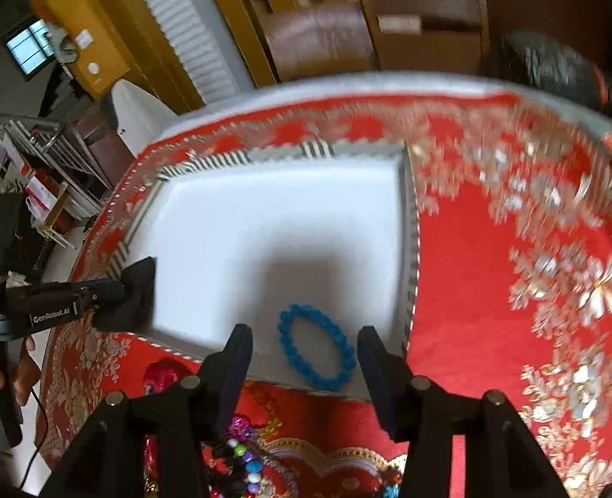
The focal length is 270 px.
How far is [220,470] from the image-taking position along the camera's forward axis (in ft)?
0.493

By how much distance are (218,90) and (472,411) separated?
1.236m

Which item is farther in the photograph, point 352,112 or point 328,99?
point 328,99

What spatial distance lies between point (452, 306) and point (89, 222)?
2963mm

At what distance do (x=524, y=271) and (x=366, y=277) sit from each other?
5.82 inches

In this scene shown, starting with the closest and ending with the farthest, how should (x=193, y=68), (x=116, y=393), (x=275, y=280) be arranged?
1. (x=116, y=393)
2. (x=275, y=280)
3. (x=193, y=68)

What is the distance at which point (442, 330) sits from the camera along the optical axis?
173 mm

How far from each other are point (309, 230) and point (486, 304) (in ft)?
0.563

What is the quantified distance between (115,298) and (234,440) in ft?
0.570

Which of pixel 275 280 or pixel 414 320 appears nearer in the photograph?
pixel 414 320

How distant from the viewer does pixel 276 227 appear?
0.261m

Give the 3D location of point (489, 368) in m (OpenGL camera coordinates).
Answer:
(0.136, -0.086, -0.146)

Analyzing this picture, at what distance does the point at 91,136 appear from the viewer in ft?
2.564

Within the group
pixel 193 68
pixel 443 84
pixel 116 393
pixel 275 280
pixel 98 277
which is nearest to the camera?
pixel 116 393

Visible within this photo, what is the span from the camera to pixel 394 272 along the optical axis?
206 mm

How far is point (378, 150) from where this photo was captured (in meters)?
0.249

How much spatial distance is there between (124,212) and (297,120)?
33.2 cm

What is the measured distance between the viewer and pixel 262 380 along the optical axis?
184 millimetres

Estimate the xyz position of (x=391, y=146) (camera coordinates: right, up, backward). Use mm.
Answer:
(85, 102, -239)

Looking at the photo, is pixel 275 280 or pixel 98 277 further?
pixel 98 277

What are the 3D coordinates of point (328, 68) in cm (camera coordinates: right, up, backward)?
(8.0, 62.3, -75.5)

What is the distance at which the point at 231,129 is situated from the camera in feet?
1.357

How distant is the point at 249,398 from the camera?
18.2cm
